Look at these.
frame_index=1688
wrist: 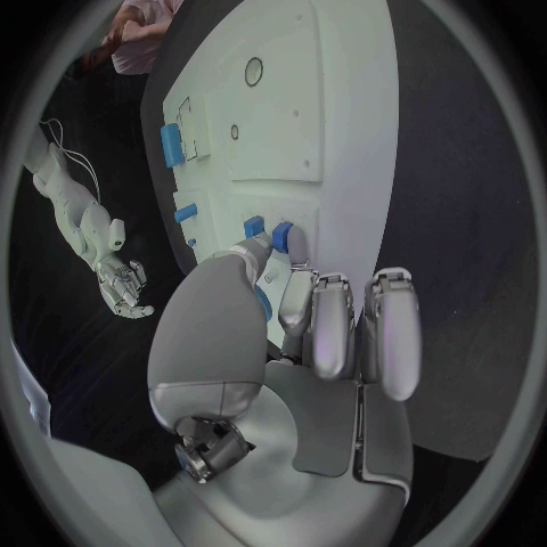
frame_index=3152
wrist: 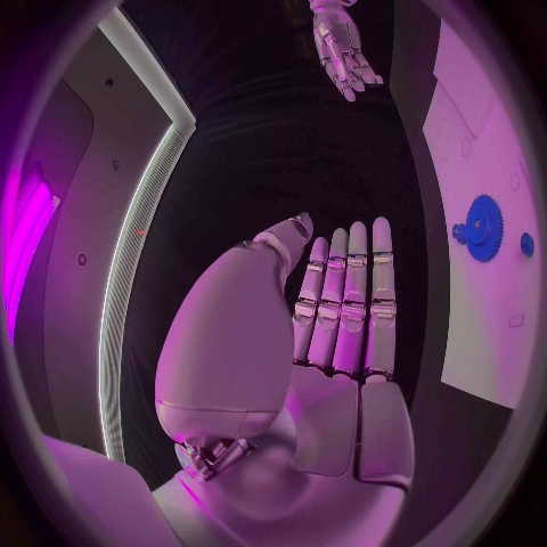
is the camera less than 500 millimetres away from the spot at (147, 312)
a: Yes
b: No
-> b
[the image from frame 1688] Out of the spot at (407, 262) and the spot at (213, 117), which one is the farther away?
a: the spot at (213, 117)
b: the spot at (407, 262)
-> a
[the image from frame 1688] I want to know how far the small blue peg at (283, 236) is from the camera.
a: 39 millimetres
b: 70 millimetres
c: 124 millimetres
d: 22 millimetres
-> c
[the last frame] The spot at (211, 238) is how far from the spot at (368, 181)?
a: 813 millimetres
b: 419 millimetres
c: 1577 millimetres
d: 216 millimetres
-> a
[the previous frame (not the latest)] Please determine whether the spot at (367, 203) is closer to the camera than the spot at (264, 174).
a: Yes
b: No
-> a
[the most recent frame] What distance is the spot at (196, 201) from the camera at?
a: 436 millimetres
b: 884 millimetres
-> b
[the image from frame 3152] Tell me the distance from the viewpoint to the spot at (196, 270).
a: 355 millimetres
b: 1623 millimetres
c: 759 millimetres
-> c
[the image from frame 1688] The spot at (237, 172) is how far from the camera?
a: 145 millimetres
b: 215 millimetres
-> a
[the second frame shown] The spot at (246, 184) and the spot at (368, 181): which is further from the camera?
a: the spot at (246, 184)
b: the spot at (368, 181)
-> a
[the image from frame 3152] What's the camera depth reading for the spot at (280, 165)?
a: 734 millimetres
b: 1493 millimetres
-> a
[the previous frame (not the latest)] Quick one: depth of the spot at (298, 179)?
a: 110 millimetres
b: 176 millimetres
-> a
